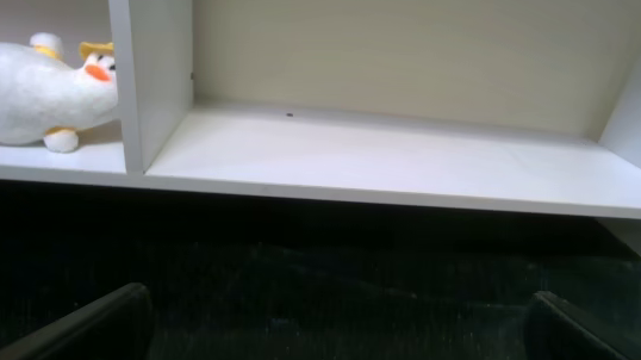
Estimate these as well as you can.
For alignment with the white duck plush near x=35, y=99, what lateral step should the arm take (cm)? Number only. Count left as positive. 22.9
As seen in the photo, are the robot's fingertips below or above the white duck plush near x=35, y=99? below
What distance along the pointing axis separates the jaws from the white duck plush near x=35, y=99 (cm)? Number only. 20.2
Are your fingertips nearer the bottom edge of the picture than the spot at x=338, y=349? no
